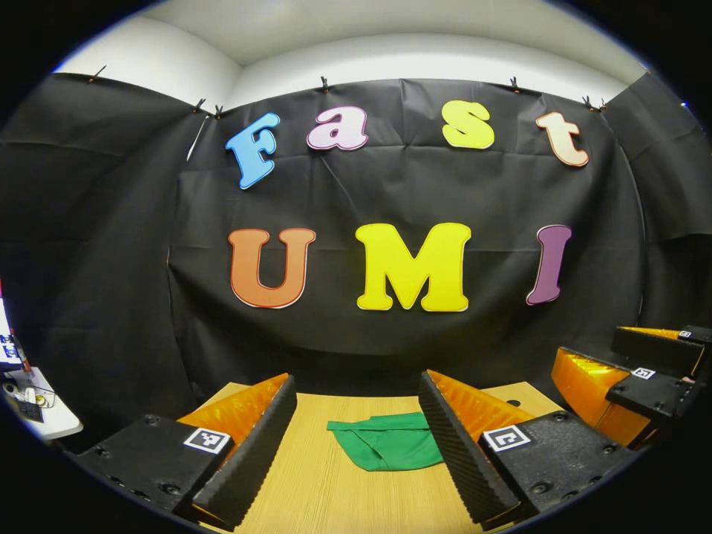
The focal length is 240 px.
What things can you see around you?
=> Colourful letters, black backdrop, wooden table, green cloth, gripper fingers
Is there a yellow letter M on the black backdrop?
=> Yes, a yellow M is on the backdrop.
Need depth of pixel column 514, row 141 from the camera.
=> ~572mm
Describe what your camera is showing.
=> Black and orange gripper fingers reach over a wooden table with a folded green cloth on it, in front of a black backdrop with colourful letters.
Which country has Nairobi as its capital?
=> Kenya
Which is nearer to the camera, would you say: pixel column 230, row 277 or the green shirt located at column 388, row 443?
=> The green shirt located at column 388, row 443
Tell me the distance from the viewpoint to pixel column 485, row 233.
=> ~626mm
